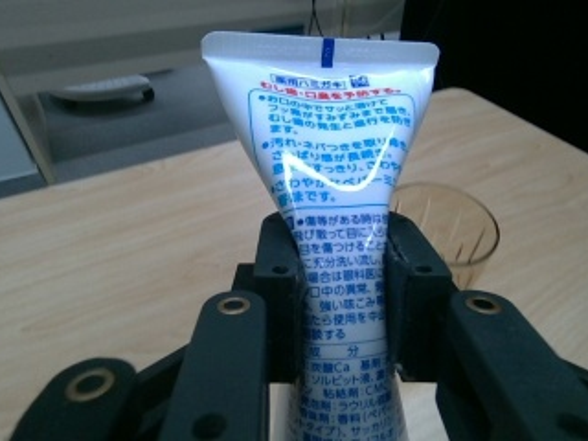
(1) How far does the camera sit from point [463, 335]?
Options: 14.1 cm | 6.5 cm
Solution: 6.5 cm
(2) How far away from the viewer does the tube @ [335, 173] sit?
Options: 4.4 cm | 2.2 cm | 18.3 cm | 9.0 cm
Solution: 9.0 cm
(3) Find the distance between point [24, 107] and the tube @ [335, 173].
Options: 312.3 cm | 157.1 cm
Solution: 157.1 cm
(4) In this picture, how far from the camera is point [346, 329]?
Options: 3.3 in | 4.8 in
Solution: 3.3 in
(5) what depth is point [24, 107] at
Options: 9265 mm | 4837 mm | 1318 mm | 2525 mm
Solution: 1318 mm
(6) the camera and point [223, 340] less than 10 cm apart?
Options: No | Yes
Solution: Yes
